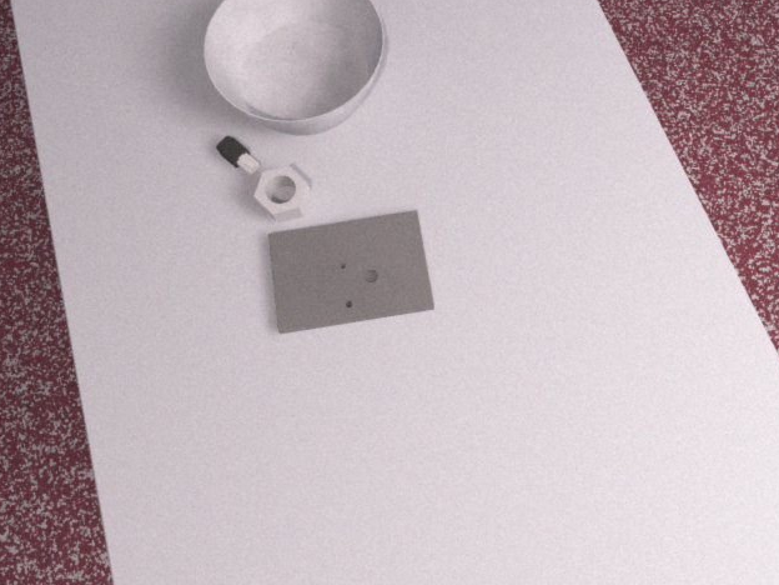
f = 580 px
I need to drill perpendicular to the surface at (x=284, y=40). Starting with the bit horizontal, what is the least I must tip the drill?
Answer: Around 90 degrees.
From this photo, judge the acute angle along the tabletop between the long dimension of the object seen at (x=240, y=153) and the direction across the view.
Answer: Around 41 degrees.
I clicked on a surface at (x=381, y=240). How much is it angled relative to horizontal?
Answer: Around 0 degrees.
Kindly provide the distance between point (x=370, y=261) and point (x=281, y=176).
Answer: Around 102 millimetres.
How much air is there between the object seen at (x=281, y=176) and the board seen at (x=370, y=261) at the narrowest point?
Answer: Around 11 millimetres.
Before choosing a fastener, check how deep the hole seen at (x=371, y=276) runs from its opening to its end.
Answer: Around 4 millimetres.
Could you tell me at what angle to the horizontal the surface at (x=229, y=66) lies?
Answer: Around 70 degrees.
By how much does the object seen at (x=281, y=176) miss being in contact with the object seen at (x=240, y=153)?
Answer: Around 15 millimetres.
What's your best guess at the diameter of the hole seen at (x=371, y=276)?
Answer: Around 11 millimetres.
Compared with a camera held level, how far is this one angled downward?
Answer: Around 75 degrees.
